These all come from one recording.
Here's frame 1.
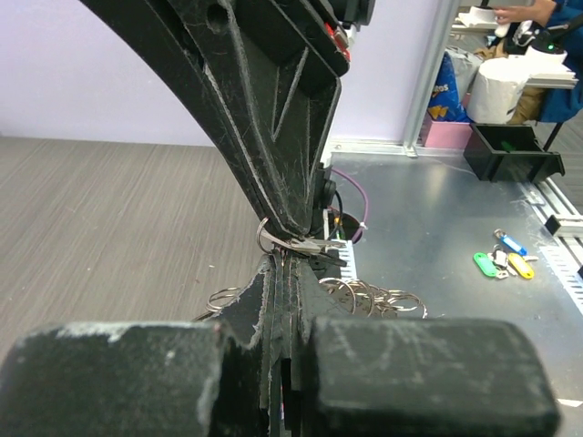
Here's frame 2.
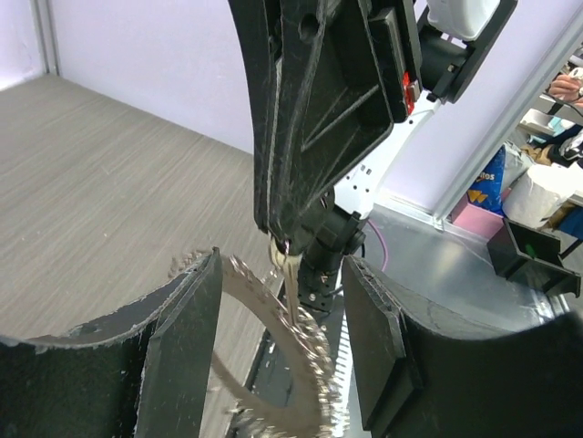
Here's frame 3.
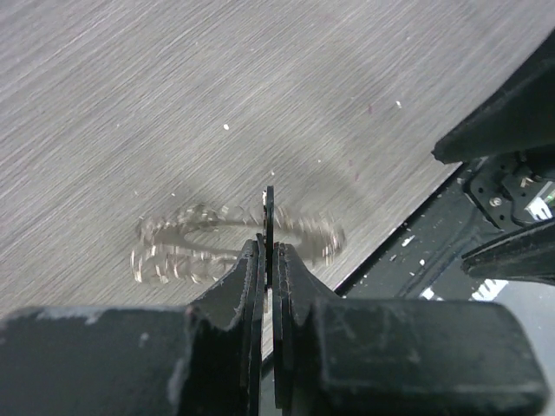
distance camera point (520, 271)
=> roughly 13.9cm
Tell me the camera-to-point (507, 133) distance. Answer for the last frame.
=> roughly 17.0cm
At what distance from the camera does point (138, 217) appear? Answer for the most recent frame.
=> roughly 30.2cm
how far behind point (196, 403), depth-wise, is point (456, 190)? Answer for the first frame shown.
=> roughly 71.4cm
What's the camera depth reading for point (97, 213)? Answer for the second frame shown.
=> roughly 58.9cm
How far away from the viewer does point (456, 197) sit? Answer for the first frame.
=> roughly 72.6cm
